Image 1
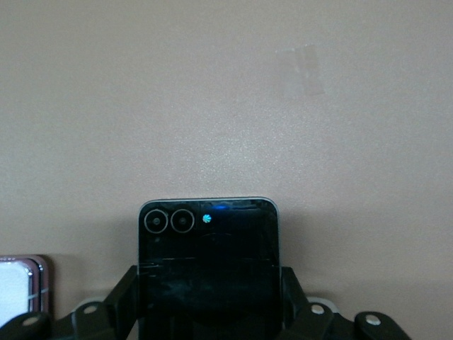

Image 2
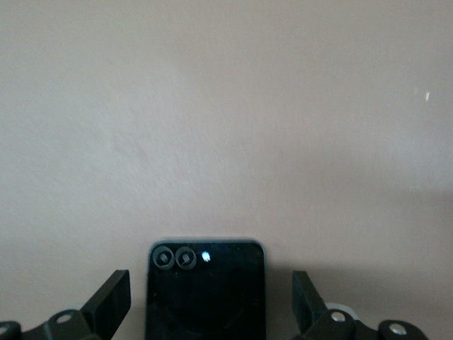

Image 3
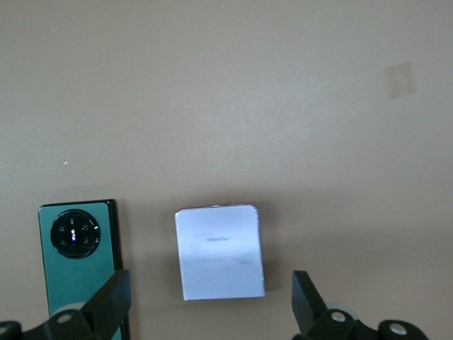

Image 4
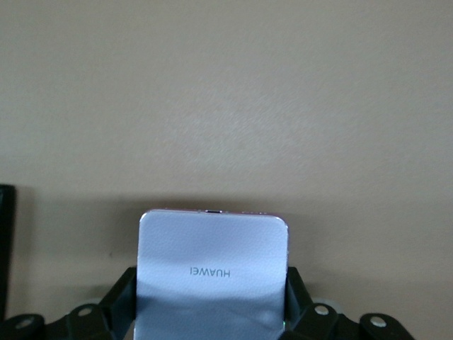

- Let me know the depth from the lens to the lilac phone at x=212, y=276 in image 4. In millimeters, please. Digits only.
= 131
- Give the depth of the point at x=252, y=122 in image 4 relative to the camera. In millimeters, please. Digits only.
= 155
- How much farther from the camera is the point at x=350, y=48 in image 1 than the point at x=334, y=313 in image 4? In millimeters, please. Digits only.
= 48
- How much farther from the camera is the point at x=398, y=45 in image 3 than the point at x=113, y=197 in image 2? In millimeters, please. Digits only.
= 61
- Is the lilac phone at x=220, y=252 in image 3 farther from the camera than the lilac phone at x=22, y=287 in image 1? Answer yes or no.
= Yes
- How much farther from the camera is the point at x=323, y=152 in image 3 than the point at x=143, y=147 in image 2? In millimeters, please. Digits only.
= 62
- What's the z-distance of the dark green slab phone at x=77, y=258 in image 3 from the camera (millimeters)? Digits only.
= 255
